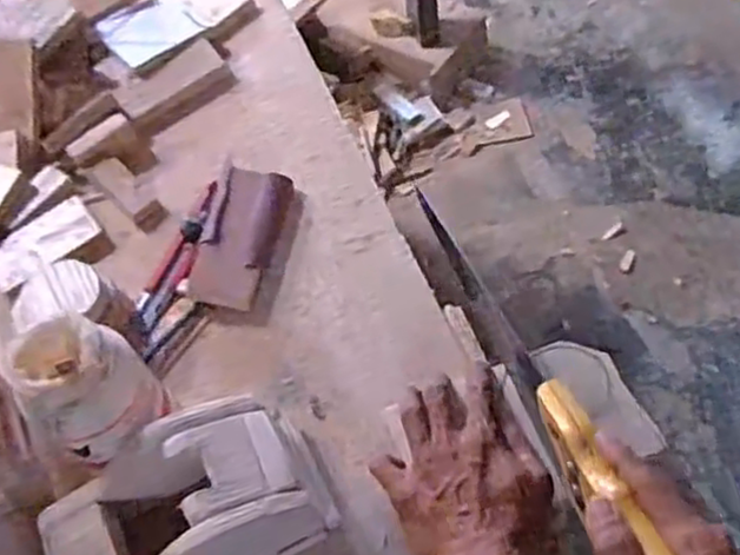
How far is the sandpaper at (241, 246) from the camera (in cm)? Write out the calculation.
Endpoints: (264, 172), (217, 308)
True span ≈ 12.5 cm
Span in the image = √((264 - 217)² + (308 - 172)²) = 144 px
Focal length ≈ 810 px
Distance from the camera = focal length · true span / span in the image = 810 · 12.5 / 144 = 70.3 cm
